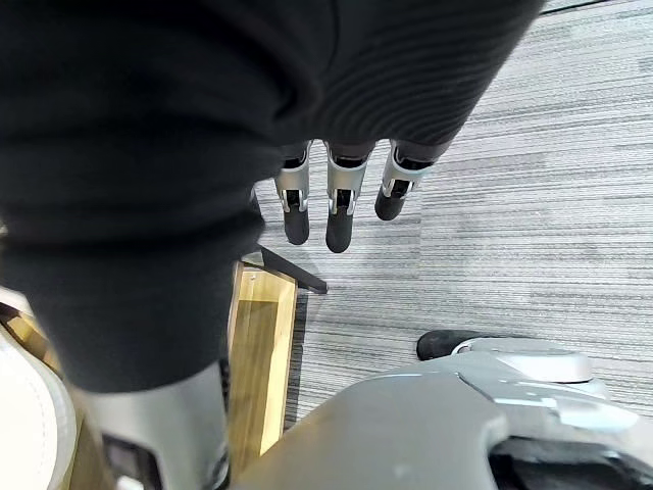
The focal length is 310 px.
Of the point at <248, 366> and the point at <303, 149>, the one in front from the camera's view is the point at <303, 149>.
The range from the camera to the point at <229, 292> is 6.5 centimeters.
Judging by eye, the point at <181, 444> is 6.0 centimeters from the camera.
The scene depth at the point at <113, 48> is 3.5 centimeters.
The depth of the point at <324, 325> is 57.8 centimeters.
The image puts the point at <603, 173> at a depth of 47.4 centimeters.
Taking depth into account, the point at <303, 149> and the point at <229, 292> are 7.6 centimeters apart.
